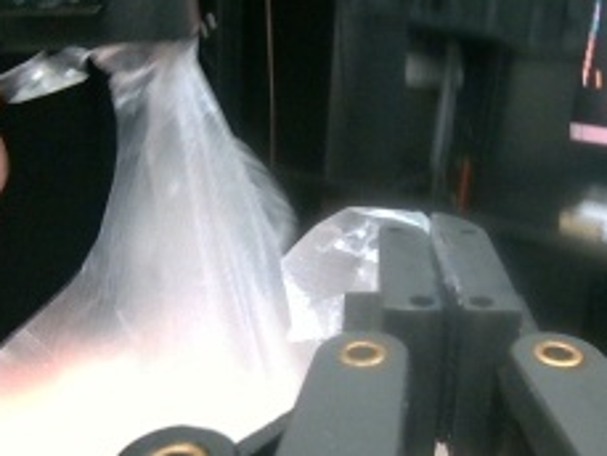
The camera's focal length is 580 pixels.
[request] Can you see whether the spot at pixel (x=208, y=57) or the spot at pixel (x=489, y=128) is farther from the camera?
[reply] The spot at pixel (x=489, y=128).
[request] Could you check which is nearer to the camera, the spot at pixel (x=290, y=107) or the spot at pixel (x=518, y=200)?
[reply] The spot at pixel (x=290, y=107).
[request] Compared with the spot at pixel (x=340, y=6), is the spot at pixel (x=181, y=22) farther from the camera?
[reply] No.
